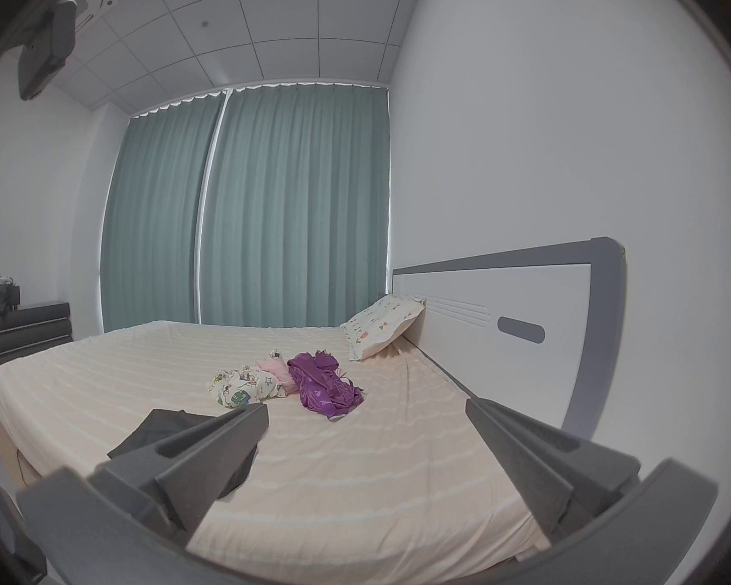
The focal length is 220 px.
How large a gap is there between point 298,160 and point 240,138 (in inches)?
26.74

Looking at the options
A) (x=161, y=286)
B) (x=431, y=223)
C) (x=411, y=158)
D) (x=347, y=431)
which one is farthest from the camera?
(x=161, y=286)

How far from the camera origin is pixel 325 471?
347mm

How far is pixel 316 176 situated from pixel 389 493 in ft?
7.066

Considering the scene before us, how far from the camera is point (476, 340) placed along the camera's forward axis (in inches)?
24.45

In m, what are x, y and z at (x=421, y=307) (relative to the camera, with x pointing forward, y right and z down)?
(1.026, 0.268, 0.070)

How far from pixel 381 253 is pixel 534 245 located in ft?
5.262

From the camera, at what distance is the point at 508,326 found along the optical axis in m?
0.488

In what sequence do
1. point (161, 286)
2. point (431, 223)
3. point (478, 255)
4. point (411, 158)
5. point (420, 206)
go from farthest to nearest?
point (161, 286)
point (411, 158)
point (420, 206)
point (431, 223)
point (478, 255)

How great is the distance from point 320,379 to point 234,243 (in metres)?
1.708

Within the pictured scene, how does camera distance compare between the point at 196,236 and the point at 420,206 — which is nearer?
the point at 420,206

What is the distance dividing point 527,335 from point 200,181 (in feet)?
8.586

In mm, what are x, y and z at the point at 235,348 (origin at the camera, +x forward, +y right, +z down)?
(1030, -692, 295)

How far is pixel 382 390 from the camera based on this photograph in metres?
0.692

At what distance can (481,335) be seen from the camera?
1.968ft

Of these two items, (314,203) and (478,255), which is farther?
(314,203)

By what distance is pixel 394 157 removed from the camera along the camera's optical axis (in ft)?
5.716

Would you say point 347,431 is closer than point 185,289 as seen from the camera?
Yes

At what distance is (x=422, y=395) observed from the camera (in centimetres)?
65.4

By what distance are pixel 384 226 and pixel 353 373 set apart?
1.480m

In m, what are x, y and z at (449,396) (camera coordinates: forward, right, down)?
(0.638, 0.271, 0.333)

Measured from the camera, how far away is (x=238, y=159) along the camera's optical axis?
1.716 meters

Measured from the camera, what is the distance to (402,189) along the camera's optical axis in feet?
4.959
